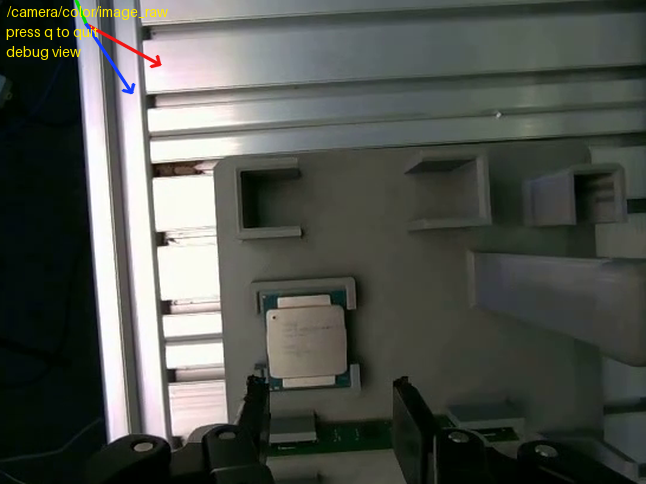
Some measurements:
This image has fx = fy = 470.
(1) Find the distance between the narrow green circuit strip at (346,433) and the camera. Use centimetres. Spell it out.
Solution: twenty-six centimetres
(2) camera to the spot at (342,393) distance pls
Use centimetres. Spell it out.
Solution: twenty-seven centimetres
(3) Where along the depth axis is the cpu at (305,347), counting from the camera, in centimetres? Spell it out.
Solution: twenty-five centimetres
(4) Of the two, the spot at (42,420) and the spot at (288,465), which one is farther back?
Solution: the spot at (42,420)
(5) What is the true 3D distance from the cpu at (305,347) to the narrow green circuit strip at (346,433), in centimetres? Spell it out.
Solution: five centimetres
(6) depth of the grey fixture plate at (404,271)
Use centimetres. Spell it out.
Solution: twenty-seven centimetres
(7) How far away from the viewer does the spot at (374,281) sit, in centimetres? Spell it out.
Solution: twenty-seven centimetres
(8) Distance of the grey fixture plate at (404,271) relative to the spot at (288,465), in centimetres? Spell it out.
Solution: thirteen centimetres
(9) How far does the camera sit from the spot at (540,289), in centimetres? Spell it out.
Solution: nineteen centimetres
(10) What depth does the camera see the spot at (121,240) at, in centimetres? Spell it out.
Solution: twenty-seven centimetres
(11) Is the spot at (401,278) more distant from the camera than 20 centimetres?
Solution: yes
